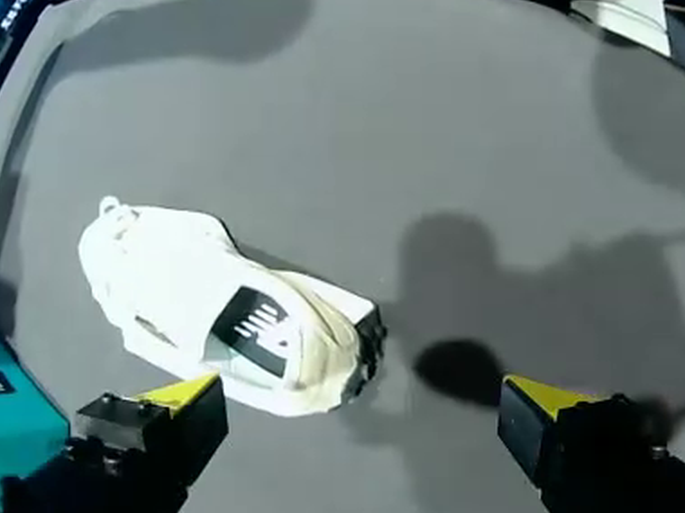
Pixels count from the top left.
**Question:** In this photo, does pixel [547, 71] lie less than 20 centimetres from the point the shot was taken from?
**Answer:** No

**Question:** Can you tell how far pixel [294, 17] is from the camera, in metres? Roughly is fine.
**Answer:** It's about 0.34 metres away.

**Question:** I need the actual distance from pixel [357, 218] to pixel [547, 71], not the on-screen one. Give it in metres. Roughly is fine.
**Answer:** Best guess: 0.21 metres.

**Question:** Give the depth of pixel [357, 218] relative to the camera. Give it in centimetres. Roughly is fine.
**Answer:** I'd say 30 centimetres.

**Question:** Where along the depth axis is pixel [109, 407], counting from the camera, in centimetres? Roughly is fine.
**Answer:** It's about 7 centimetres away.

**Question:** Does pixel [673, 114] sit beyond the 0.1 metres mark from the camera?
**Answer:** Yes

